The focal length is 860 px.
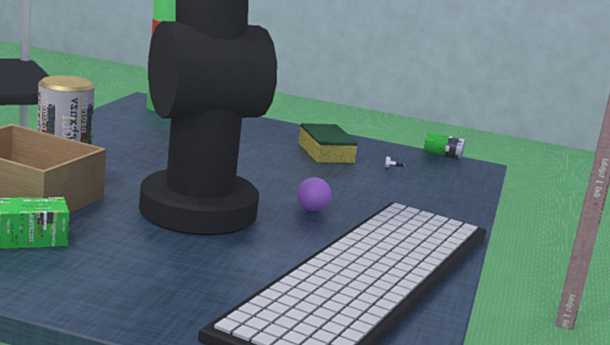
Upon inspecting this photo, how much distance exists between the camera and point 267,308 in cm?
79.2

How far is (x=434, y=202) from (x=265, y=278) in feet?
1.206

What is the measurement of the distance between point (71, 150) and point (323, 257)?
13.63 inches

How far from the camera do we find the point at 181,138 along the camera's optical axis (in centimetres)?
97.3

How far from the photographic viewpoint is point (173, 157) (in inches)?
38.83

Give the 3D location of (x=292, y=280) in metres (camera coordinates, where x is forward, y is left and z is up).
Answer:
(0.854, 0.012, -0.107)

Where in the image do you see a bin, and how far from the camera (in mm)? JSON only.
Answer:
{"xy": [41, 154], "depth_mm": 1062}

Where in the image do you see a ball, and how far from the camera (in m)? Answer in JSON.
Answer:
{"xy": [313, 194], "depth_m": 1.064}

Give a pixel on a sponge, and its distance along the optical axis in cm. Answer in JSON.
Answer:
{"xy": [327, 143], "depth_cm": 127.4}

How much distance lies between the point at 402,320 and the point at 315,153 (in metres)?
0.491

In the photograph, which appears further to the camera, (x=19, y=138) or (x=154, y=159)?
(x=154, y=159)

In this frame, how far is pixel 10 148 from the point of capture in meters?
1.077

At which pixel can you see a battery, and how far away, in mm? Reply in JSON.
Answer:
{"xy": [444, 145], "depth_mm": 1381}

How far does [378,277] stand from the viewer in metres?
0.888

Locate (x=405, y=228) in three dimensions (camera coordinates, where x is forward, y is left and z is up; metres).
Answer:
(1.026, -0.120, -0.067)

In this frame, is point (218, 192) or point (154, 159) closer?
point (218, 192)

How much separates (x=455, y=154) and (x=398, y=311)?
0.598 metres

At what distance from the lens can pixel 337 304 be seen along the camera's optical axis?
818mm

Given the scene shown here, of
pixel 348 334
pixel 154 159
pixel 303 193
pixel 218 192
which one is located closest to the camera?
pixel 348 334

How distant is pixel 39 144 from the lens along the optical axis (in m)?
1.060

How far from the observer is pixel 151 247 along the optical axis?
92.9 centimetres
